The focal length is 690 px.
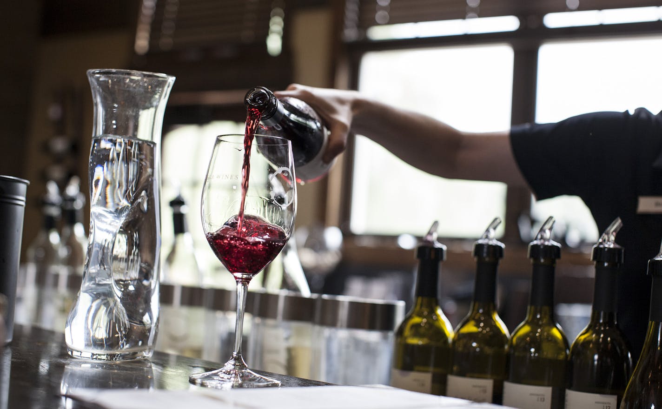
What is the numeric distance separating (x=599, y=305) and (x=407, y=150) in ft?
1.79

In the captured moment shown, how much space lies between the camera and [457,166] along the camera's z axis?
1189 mm

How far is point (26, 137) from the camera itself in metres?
5.56

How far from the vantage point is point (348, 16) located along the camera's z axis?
4.27 m

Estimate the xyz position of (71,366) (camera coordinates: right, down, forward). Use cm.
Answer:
(-25, 15, 66)

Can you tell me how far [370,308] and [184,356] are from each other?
0.24 metres

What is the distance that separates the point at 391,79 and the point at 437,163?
10.0ft

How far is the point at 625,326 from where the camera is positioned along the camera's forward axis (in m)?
0.86

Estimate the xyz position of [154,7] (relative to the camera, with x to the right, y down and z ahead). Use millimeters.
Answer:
(-1311, -1467, 5102)

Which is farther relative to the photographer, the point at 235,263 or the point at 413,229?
the point at 413,229

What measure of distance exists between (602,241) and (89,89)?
5.10 m

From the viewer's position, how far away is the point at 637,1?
3445mm

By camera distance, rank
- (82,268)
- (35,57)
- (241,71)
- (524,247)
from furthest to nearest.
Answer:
(35,57), (241,71), (524,247), (82,268)

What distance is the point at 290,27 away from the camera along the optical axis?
447cm

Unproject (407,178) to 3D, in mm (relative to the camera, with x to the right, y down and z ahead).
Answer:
(450, -152, 4039)

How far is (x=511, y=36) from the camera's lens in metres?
3.74

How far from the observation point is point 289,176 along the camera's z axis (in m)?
0.71

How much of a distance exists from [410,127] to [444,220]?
2767 mm

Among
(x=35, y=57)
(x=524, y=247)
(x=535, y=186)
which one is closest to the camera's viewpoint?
(x=535, y=186)

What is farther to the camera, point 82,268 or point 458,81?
point 458,81

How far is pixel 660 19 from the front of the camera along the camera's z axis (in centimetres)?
337

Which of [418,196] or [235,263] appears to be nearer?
[235,263]

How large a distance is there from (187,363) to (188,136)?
14.1ft
